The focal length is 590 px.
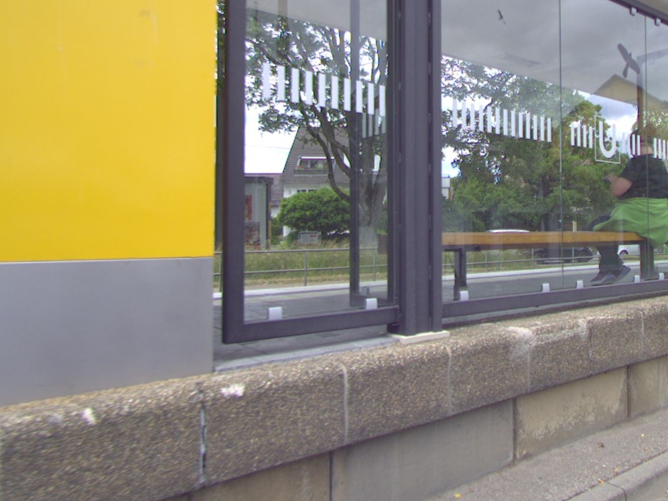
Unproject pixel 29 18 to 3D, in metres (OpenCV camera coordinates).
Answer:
(-1.00, -0.75, 2.09)

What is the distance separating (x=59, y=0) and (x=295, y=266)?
50.6 ft

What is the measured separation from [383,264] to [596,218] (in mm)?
13883

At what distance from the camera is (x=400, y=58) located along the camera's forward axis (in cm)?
304

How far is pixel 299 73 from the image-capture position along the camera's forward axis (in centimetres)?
269

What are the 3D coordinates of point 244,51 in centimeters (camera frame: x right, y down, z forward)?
(-37, -81, 253)

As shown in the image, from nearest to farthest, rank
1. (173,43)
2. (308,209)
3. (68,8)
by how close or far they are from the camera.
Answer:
(68,8), (173,43), (308,209)

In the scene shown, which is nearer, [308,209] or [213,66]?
[213,66]

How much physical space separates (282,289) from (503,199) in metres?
40.1

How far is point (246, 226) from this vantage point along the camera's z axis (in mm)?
2612

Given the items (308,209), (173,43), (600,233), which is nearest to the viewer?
(173,43)

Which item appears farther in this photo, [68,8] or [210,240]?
[210,240]

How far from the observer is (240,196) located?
256 centimetres

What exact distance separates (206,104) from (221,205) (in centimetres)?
39

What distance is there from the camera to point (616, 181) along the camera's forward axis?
457 centimetres

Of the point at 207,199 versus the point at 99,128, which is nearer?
the point at 99,128

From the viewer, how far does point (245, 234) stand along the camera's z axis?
2.56 m

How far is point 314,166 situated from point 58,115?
162 feet

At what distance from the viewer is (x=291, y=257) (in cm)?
1792

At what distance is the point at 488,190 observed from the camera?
4401 centimetres

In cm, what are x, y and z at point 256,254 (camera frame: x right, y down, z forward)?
(-32, 1, 261)

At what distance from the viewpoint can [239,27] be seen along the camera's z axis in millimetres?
2507

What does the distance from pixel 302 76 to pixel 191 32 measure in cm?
55
